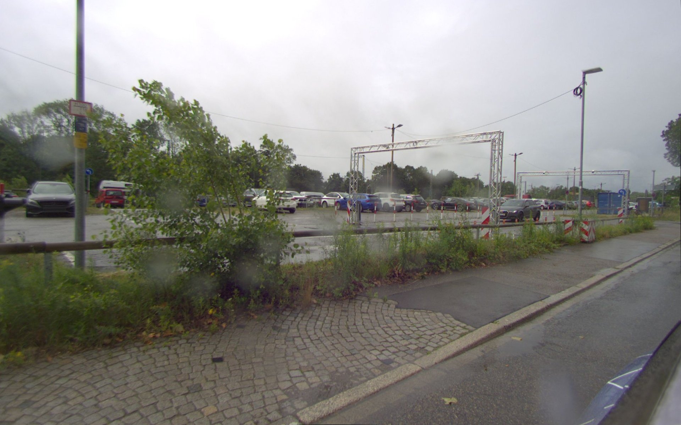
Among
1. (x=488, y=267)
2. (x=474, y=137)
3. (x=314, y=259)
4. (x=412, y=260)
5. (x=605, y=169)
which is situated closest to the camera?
(x=314, y=259)

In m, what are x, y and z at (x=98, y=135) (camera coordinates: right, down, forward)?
(-2.95, -0.87, 4.38)

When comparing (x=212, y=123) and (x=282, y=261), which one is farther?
(x=282, y=261)

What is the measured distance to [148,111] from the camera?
3861mm

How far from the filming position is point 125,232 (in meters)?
3.98

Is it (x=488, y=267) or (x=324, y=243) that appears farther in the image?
(x=488, y=267)

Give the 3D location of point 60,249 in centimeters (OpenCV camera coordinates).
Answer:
(-308, 45, 393)

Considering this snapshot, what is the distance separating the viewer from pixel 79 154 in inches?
187

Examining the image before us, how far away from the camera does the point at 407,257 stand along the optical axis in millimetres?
6307

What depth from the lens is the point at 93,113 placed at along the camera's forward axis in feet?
15.9

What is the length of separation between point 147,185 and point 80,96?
175cm

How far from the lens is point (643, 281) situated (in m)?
7.04

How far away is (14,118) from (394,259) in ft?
333

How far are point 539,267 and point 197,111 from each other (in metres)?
7.65

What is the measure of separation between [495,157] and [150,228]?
10528 mm

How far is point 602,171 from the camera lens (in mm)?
24058

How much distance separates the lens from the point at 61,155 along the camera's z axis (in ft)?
262

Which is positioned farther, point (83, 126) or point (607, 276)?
point (607, 276)

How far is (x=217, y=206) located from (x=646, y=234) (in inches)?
765

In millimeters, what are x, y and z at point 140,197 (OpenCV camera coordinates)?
(-2421, -129, 4365)

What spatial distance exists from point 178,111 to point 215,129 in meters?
0.47

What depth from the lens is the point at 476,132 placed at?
475 inches

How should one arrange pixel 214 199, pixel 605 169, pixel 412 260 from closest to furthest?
pixel 214 199, pixel 412 260, pixel 605 169
